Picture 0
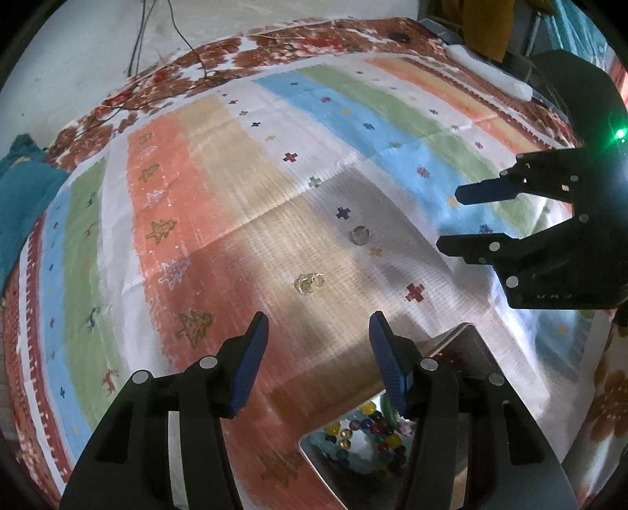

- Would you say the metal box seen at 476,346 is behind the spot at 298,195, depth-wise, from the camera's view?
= Nope
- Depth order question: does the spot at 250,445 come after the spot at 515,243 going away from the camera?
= Yep
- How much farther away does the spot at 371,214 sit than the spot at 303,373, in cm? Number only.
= 7.3
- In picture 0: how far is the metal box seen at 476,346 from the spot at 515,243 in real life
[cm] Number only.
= 8.0
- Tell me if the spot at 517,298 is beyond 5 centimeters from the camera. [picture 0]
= Yep
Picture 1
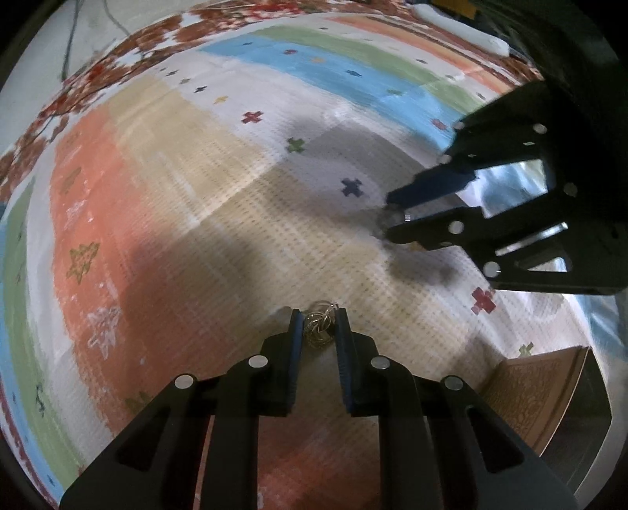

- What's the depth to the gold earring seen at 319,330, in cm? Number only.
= 11.6
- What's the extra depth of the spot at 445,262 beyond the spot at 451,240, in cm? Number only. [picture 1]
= 2.8
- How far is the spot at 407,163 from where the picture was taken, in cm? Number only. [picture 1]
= 16.3
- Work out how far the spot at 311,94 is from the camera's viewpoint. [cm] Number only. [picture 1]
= 19.6
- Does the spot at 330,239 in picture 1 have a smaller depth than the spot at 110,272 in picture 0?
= Yep
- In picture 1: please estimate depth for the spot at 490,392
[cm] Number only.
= 10.1
